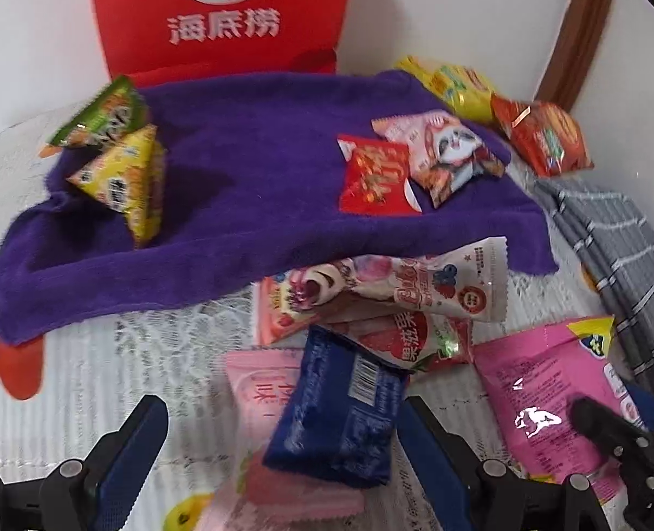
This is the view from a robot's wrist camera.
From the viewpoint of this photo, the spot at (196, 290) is 149 mm away.
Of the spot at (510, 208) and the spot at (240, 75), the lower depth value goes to the spot at (510, 208).
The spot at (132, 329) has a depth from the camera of 144 mm.
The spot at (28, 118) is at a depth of 281 mm.
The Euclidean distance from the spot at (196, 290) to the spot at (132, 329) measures 40 mm.
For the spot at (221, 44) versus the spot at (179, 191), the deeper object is the spot at (221, 44).
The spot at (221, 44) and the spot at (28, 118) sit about 302 mm from each other.
